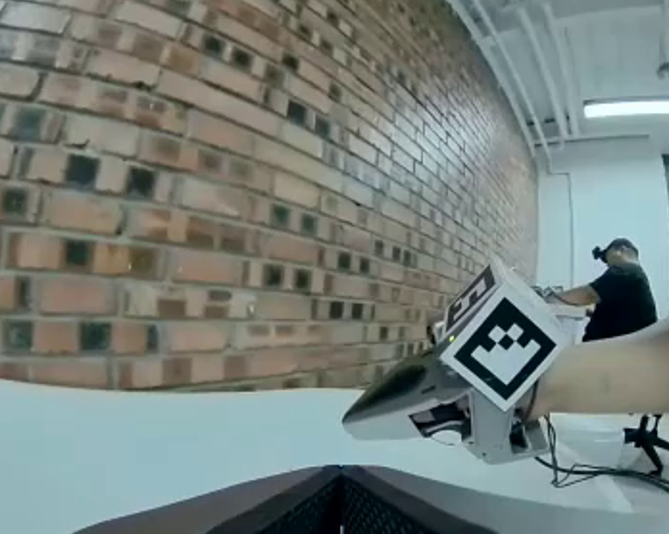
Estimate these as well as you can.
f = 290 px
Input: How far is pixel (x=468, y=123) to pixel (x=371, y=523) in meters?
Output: roughly 1.644 meters
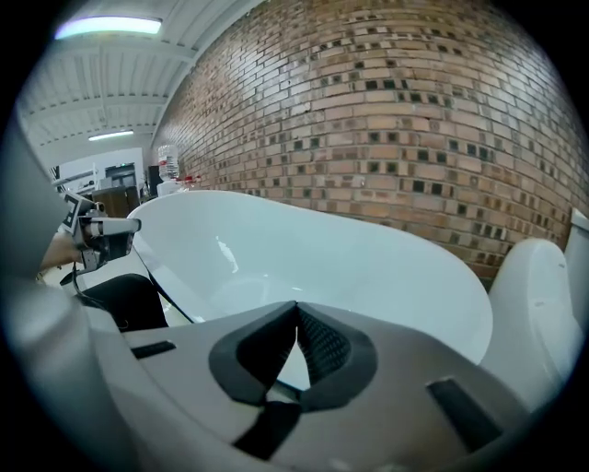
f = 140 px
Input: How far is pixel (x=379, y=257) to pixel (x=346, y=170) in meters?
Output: roughly 0.389 meters
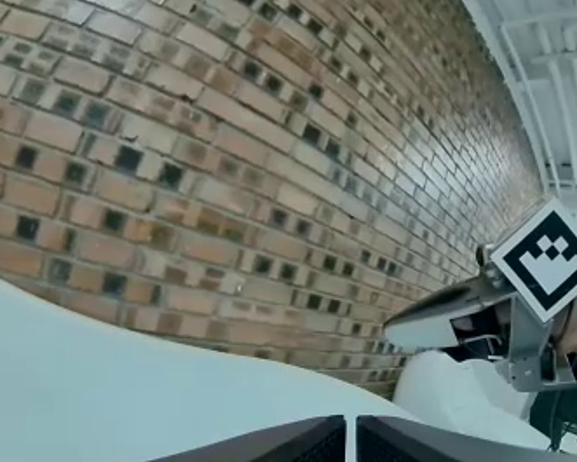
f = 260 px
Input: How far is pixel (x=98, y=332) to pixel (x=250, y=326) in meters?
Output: roughly 0.338 meters
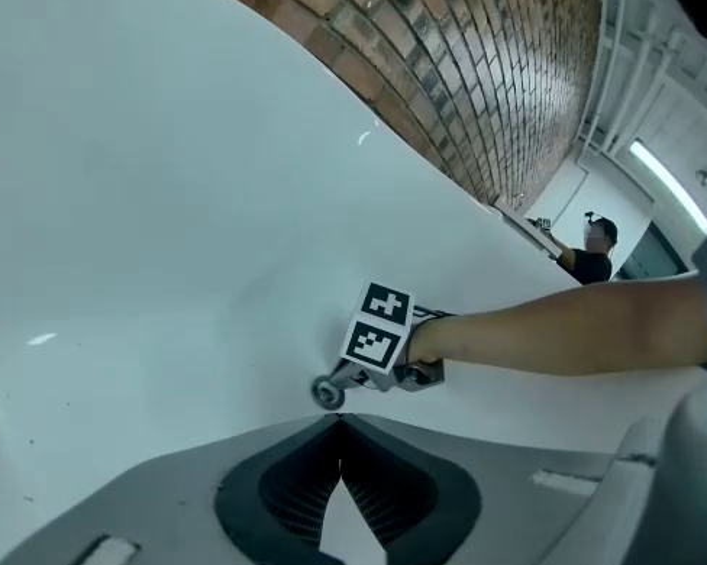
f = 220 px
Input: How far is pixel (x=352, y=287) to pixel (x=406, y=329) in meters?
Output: roughly 0.222 meters
